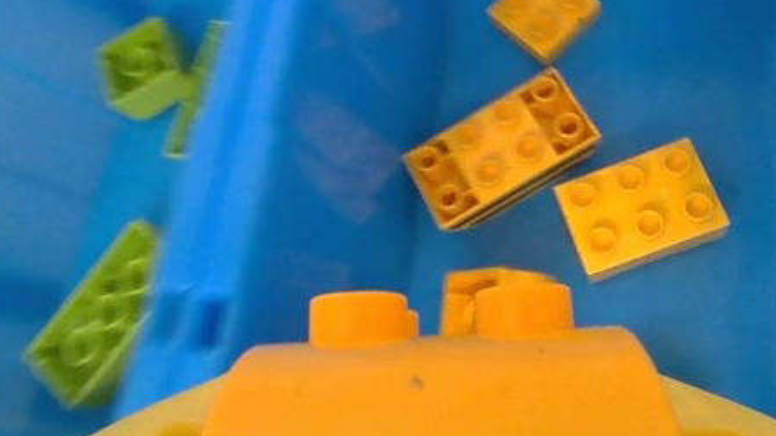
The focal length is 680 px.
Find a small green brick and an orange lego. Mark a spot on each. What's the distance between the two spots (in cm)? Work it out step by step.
Small green brick: pixel (139, 61), depth: about 29.3 cm
Orange lego: pixel (644, 209), depth: about 22.1 cm
Offset across the image: about 20.6 cm
Depth offset = 29.3 - 22.1 = 7.2 cm
Straight-line distance = sqrt(offset across the image^2 + depth offset^2) = sqrt(20.6^2 + 7.2^2) = 21.8 cm
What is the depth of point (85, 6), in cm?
29.2
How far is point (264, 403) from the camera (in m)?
0.062
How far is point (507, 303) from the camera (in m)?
0.075
